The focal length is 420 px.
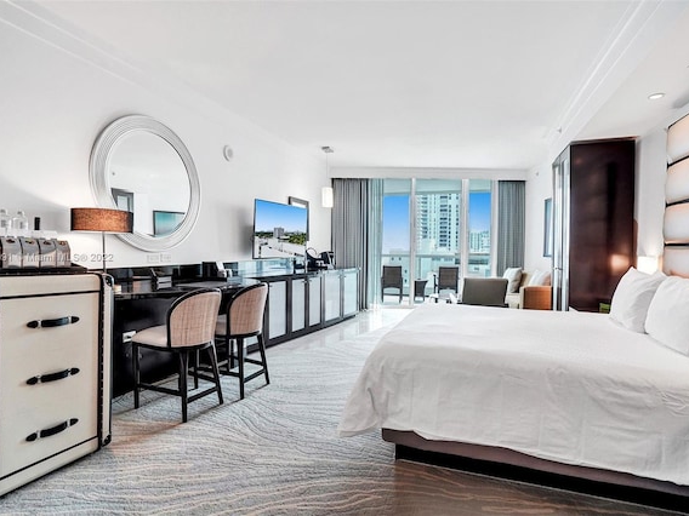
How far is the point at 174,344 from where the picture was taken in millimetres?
2743

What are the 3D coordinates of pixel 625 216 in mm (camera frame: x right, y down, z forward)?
(2794, -416, 4192)

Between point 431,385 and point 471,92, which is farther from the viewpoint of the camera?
point 471,92

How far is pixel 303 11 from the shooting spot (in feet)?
8.60

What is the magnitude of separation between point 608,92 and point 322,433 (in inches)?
125

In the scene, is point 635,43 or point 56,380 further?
point 635,43

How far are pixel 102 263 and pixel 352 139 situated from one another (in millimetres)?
3600

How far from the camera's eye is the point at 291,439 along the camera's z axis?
99.5 inches

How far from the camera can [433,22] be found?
2725 mm

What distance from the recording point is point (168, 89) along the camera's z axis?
12.3 ft

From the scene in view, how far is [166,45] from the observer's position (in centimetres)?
308

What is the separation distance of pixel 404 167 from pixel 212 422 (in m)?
5.83

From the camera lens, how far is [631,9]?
2.51 meters

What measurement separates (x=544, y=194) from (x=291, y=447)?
5854 mm

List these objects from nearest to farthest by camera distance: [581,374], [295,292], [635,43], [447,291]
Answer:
1. [581,374]
2. [635,43]
3. [295,292]
4. [447,291]

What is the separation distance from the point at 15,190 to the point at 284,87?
2260 mm

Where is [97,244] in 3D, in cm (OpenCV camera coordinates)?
(-184, -10, 315)

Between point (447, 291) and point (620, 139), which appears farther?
point (447, 291)

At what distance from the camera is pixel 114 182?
330 cm

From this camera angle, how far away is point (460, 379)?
2067 mm

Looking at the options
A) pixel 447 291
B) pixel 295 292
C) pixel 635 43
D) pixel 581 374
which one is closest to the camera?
pixel 581 374

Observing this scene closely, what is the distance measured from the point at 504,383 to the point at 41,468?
2265 mm

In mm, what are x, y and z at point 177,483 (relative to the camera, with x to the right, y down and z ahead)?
(-809, 1098, 2049)
